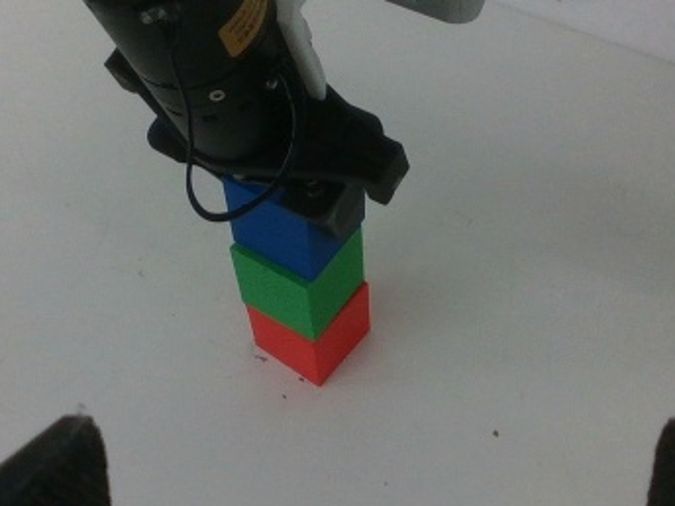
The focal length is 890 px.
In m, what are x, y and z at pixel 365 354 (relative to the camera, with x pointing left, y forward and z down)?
(-0.017, 0.533, 0.061)

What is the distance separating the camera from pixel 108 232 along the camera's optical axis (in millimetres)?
593

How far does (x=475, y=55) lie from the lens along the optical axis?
2.227ft

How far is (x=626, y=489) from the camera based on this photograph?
18.97 inches

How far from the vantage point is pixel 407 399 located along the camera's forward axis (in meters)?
0.516

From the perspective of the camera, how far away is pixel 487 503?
1.573ft

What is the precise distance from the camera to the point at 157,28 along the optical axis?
0.268m

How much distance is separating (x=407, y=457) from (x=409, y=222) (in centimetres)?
16.4

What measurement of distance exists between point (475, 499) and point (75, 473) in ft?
1.329

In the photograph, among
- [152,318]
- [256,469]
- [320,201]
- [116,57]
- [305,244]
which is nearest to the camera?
[116,57]

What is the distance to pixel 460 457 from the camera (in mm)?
495

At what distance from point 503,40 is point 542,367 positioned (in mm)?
283

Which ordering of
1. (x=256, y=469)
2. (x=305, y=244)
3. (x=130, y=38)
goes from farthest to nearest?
(x=256, y=469)
(x=305, y=244)
(x=130, y=38)

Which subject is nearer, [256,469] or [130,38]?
[130,38]

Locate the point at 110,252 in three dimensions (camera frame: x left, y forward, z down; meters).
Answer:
(0.149, 0.583, -0.001)

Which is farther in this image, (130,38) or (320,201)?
(320,201)

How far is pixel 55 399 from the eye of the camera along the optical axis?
524mm

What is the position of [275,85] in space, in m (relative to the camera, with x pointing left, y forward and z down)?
(0.022, 0.318, -0.060)

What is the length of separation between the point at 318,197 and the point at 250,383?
0.174 meters

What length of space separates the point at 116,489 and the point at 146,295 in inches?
4.99

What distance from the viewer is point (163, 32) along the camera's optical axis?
270 millimetres

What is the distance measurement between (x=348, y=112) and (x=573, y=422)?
25.2 centimetres
